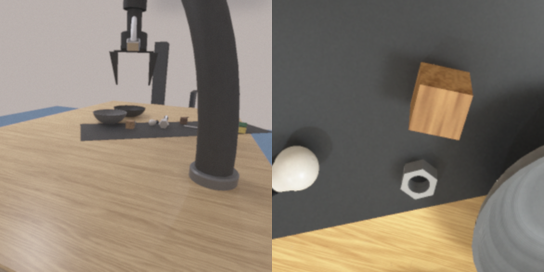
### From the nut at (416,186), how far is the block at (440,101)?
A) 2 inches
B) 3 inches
B)

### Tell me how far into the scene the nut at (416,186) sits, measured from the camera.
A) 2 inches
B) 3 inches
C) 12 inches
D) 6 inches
C)

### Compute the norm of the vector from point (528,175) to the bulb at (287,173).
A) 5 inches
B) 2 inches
A)

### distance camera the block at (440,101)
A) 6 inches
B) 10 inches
B)

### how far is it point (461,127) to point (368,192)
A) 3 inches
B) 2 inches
A)

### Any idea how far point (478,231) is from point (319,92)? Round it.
4 inches

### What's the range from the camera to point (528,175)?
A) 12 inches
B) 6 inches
A)

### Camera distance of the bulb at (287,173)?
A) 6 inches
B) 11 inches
B)

